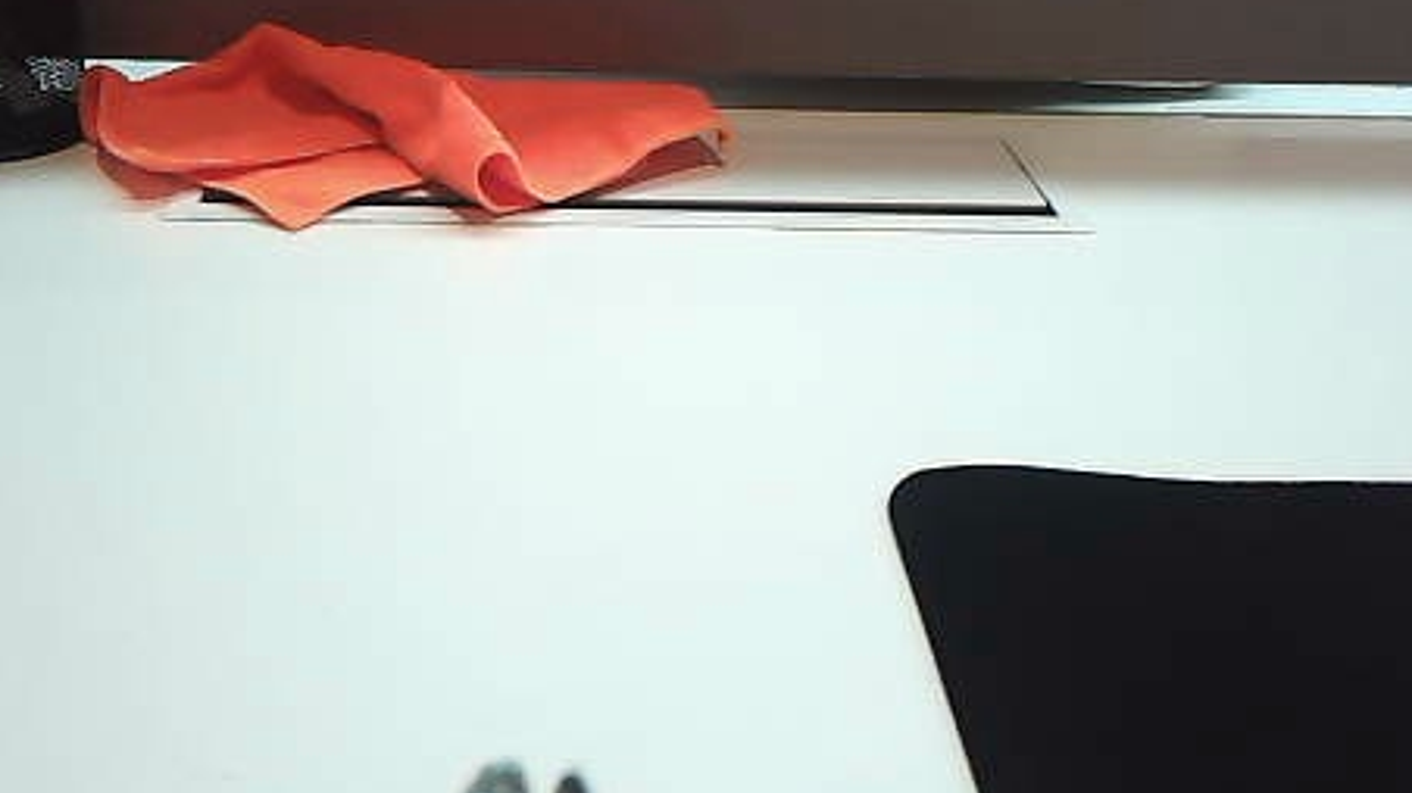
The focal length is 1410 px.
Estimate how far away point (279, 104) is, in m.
0.671
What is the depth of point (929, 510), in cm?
41.7
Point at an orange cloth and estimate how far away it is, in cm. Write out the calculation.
Position in the image: (288, 123)
Opposite edges: (83, 97), (624, 176)
Apparent size = √((624 − 83)² + (176 − 97)²) = 547 px
Physical size ≈ 25.4 cm
Depth = focal length × physical size / apparent size = 1410 × 25.4 / 547 = 65.5 cm
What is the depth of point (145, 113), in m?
0.652
